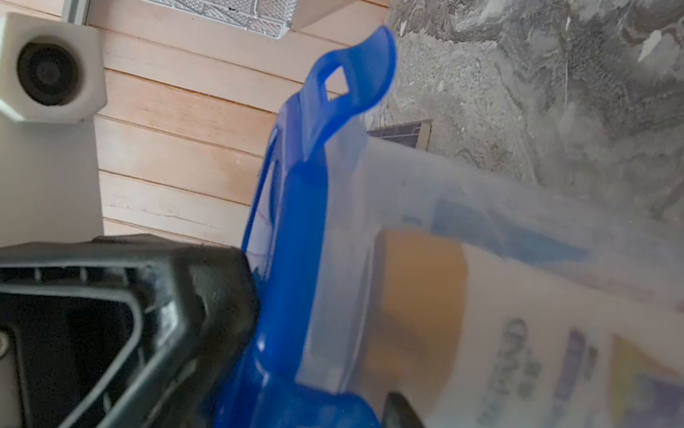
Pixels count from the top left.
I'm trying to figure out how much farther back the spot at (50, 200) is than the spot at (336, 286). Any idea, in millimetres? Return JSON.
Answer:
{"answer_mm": 54}
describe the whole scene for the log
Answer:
A translucent plastic container with a blue top lies at a tilt across the frame, close to the camera, with a tan and white package visible through its side. Black gripper hardware sits at the lower left. Behind are pale wooden planks and a grey, marble-patterned surface.
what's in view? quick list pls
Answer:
A clear plastic container with a blue lid, a labelled package inside it, a black gripper part, a white fixture with a dark round center, pale wood planks and a grey marbled surface.
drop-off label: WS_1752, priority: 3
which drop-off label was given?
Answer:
The drop-off label is WS_1752.
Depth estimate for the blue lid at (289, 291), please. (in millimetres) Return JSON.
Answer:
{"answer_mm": 90}
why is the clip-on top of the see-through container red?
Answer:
It's blue, not red.
